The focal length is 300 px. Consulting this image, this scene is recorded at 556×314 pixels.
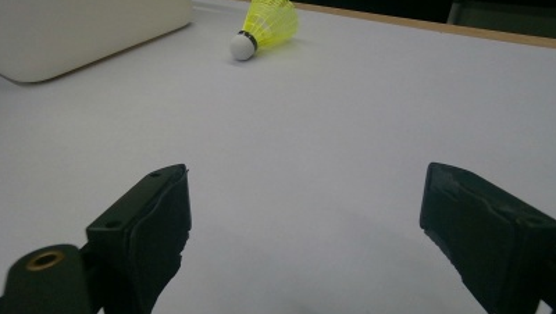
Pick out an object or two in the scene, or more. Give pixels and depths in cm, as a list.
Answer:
- lone shuttlecock [268, 24]: 33.3 cm
- bin [71, 27]: 30.7 cm

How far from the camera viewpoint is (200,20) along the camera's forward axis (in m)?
0.454

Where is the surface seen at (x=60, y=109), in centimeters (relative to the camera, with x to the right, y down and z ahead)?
(-19.7, -4.3, 27.4)

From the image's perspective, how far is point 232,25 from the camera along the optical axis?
16.94 inches

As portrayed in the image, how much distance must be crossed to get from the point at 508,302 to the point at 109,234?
88 mm

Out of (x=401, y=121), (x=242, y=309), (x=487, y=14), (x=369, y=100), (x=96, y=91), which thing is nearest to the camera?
(x=242, y=309)

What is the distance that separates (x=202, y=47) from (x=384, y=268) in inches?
12.80

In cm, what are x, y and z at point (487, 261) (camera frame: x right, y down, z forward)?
(5.0, 2.5, 7.1)

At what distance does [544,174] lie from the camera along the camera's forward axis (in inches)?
7.39

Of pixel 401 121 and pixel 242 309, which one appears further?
pixel 401 121

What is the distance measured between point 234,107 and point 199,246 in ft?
0.451

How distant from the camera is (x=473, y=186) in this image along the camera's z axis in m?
0.078

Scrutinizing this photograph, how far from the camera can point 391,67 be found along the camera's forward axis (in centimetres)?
31.0

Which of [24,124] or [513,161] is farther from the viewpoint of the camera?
[24,124]

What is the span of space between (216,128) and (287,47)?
0.558 ft

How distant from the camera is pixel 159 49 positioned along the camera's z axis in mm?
371

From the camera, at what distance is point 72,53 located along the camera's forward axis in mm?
318

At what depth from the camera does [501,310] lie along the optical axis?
2.69 inches
